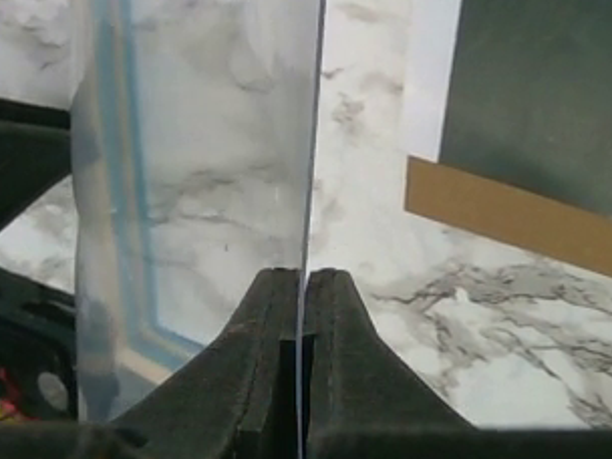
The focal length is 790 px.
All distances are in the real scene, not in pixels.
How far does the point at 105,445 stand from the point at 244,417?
0.05 metres

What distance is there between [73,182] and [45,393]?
0.642ft

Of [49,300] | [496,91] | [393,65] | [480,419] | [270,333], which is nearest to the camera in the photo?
[270,333]

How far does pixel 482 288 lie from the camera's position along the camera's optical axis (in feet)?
1.01

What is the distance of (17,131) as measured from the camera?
358 millimetres

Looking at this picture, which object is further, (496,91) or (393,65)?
(393,65)

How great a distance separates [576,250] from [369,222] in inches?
3.52

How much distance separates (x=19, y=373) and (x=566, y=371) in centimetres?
39.8

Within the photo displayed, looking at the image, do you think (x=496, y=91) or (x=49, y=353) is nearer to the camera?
(x=496, y=91)

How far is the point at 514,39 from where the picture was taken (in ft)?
0.83

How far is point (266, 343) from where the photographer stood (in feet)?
0.34

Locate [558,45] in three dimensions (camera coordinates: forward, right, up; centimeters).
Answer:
(24.6, 8.1, 5.9)

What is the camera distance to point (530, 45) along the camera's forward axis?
9.91 inches

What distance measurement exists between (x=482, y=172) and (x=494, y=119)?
21 mm

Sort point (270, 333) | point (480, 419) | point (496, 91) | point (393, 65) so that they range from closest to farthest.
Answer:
point (270, 333)
point (496, 91)
point (393, 65)
point (480, 419)

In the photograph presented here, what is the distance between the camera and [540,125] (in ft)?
0.85

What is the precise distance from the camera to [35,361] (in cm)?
54.1

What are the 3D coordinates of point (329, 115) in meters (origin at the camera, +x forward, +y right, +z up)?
(0.319, 0.010, 0.046)

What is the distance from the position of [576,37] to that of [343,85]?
0.10 m

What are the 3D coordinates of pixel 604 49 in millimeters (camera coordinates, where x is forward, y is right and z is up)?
(238, 93, 56)

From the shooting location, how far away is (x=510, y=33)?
254 mm

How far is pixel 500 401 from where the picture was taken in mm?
324
